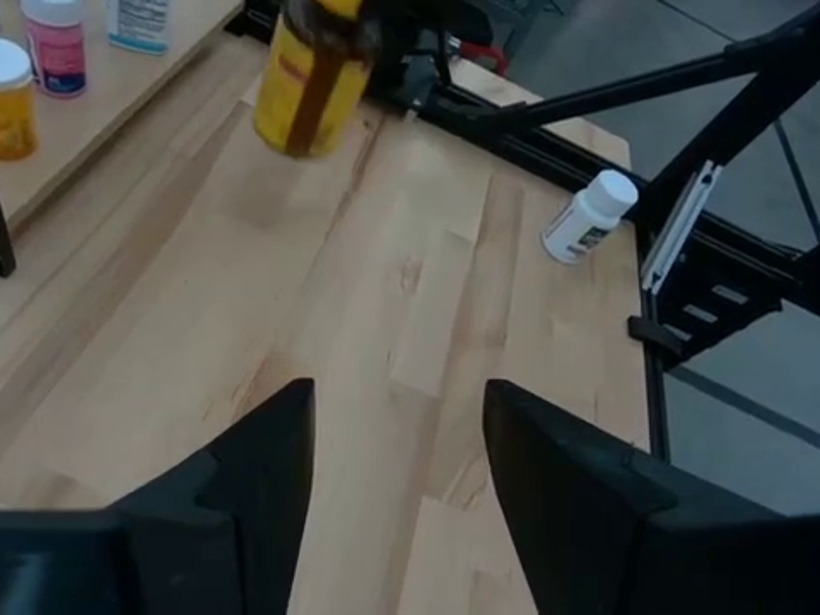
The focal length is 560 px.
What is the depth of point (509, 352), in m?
0.49
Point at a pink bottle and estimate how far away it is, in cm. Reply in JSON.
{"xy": [69, 82], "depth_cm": 41.7}
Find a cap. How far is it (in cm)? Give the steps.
Location: (612, 195)
Endpoints: (595, 178), (626, 209)
Size in the image = √((626 - 595)² + (209 - 178)²) = 44 px
Real size ≈ 4.2 cm
Depth = focal length · real size / size in the image = 560 · 4.2 / 44 = 53.5 cm
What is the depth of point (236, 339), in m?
0.41
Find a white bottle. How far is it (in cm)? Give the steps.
Location: (588, 219)
Endpoints: (550, 255), (628, 178)
Size in the image = √((628 - 550)² + (255 - 178)²) = 110 px
Real size ≈ 10.4 cm
Depth = focal length · real size / size in the image = 560 · 10.4 / 110 = 52.9 cm
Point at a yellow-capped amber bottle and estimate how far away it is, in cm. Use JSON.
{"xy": [323, 40], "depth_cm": 35.4}
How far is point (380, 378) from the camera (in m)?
0.43
